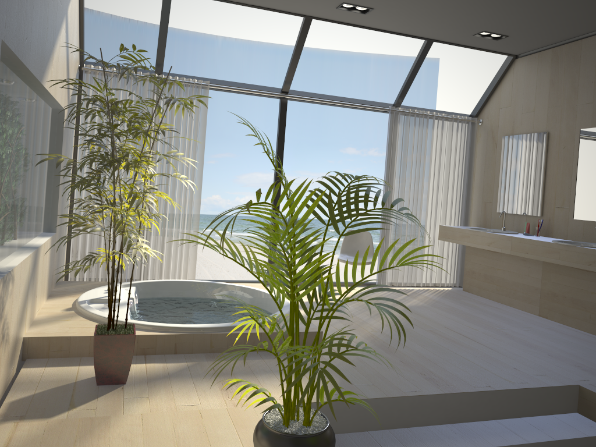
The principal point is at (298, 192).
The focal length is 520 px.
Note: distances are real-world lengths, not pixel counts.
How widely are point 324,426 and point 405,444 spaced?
0.99 meters

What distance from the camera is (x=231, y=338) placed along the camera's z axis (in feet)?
10.8

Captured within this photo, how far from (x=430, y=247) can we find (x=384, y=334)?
240 cm

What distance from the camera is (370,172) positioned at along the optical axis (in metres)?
16.3

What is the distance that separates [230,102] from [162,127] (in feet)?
42.5

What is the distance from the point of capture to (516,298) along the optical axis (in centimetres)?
537

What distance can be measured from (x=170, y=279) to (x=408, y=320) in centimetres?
341

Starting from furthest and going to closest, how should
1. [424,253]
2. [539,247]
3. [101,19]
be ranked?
[101,19] > [424,253] > [539,247]

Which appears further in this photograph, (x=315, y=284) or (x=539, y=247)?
(x=539, y=247)

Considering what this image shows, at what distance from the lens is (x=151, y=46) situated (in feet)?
48.9

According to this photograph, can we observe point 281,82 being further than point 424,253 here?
Yes

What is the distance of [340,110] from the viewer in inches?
641

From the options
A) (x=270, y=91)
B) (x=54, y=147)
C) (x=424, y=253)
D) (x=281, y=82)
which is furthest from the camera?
(x=281, y=82)

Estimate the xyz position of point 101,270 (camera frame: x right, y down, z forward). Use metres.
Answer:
(-1.91, 0.76, 5.00)

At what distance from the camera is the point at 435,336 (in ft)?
13.3

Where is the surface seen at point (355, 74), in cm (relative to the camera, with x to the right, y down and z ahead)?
(183, -372, 1629)

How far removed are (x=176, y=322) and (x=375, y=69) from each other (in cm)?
1380

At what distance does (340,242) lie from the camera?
16.3 metres

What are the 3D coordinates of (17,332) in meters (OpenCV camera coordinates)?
(-1.48, 0.74, 2.71)

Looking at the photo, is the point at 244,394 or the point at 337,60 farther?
the point at 337,60

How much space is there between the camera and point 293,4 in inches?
185

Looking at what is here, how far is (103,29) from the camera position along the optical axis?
14219 millimetres

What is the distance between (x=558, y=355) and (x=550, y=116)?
2.58 m
